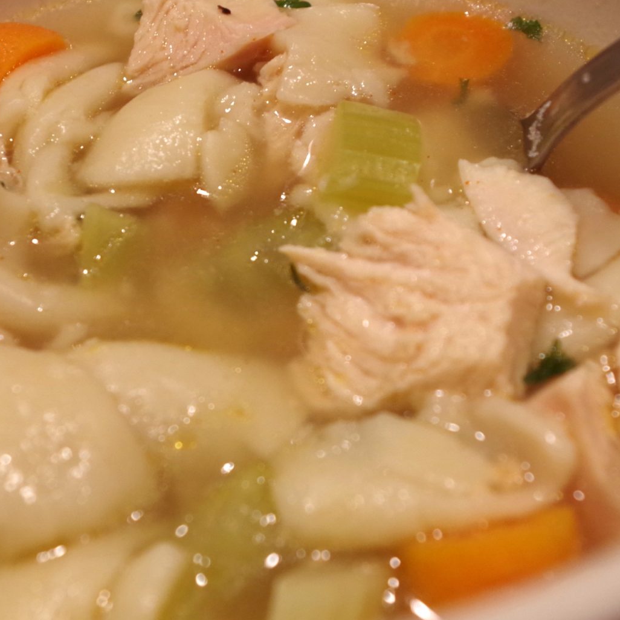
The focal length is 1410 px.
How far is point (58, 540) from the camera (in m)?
0.131
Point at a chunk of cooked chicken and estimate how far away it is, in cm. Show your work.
Position in the image: (414, 310)
Endpoints: (300, 310), (540, 308)
Size in pixels = sqrt((540 - 300)**2 + (310 - 308)**2) = 240 px
Real size ~ 2.5 cm
Depth = focal length * real size / size in pixels = 1410 * 2.5 / 240 = 14.7 cm
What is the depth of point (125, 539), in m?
0.133
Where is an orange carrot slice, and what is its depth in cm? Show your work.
Position in the image: (489, 556)
Endpoints: (403, 581), (578, 530)
Size in pixels = sqrt((578 - 403)**2 + (581 - 530)**2) = 182 px
Real size ~ 1.6 cm
Depth = focal length * real size / size in pixels = 1410 * 1.6 / 182 = 12.4 cm
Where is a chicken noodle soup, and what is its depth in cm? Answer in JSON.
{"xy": [214, 326], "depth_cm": 15.6}
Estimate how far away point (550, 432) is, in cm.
13.6
